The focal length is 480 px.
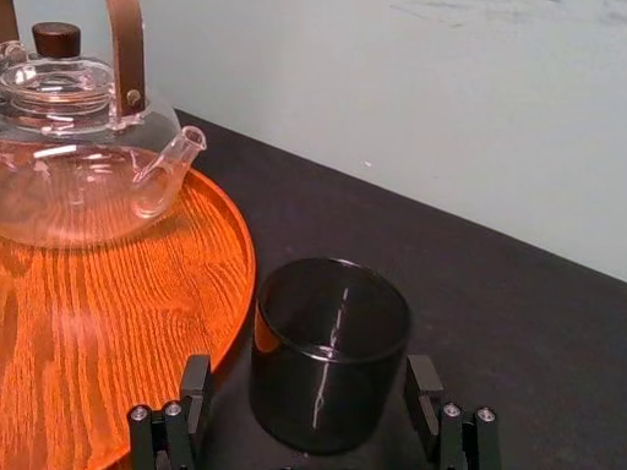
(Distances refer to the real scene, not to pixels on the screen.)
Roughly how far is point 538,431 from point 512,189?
0.675 ft

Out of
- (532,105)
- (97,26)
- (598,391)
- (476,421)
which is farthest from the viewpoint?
(97,26)

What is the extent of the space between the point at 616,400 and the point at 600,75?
210 mm

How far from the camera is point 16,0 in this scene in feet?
2.078

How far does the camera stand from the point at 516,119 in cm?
36.9

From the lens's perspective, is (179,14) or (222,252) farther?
(179,14)

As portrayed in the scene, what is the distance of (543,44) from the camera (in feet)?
1.114

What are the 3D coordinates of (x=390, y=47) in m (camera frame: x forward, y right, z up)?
(0.393, 0.062, 0.154)

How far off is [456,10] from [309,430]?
0.311 meters

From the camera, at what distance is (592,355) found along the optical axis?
0.295 metres

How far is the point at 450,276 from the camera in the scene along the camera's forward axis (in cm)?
34.3

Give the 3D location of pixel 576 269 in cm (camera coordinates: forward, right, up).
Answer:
(37.3, 19.9, -2.6)

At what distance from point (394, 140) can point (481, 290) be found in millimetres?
158

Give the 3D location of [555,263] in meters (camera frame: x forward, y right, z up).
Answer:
(0.376, 0.184, -0.022)

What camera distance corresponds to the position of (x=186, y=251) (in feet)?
1.046

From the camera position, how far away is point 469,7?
1.156 ft

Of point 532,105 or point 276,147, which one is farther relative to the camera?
point 276,147

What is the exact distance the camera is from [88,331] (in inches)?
9.88

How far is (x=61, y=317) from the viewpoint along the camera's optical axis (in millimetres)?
255

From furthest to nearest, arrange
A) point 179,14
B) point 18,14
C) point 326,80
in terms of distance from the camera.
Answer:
point 18,14 → point 179,14 → point 326,80

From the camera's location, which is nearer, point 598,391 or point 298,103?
point 598,391

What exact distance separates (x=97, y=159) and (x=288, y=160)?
223mm

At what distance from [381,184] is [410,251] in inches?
4.19
